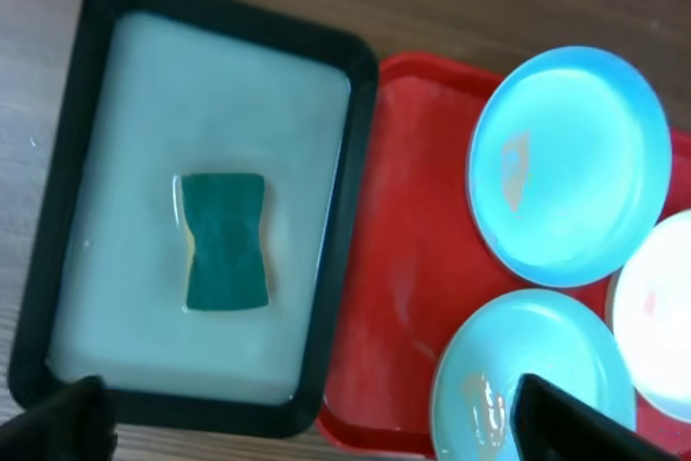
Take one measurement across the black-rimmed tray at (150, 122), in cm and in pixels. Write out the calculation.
True span ≈ 18.6 cm
Opposite edges: (44, 189), (349, 243)
Span in pixels = √((349 − 44)² + (243 − 189)²) = 310 px
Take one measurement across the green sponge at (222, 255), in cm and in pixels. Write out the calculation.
True span ≈ 8.7 cm
Opposite edges: (219, 174), (224, 310)
Span in pixels = √((224 − 219)² + (310 − 174)²) = 136 px
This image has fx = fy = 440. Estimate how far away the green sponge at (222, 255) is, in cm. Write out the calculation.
Distance from the camera = focal length × true span ÷ span in pixels = 440 × 8.7 ÷ 136 = 28.1 cm
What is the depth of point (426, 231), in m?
0.343
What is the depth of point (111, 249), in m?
0.292
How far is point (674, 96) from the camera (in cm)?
39.9
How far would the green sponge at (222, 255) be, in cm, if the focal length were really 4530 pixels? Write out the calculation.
Distance from the camera = focal length × true span ÷ span in pixels = 4530 × 8.7 ÷ 136 = 289.8 cm
